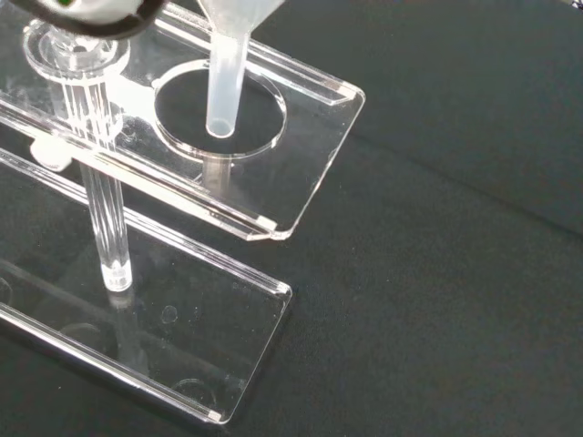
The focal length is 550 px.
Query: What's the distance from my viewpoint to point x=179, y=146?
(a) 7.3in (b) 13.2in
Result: a
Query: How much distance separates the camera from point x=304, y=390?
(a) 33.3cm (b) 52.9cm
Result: a
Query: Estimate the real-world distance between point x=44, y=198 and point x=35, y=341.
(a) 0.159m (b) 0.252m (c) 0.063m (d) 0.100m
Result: d
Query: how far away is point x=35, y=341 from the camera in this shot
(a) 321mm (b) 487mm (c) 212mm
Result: a
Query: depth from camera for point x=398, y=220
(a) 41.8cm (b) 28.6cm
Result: a
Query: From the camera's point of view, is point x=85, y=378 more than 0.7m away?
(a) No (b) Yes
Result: a
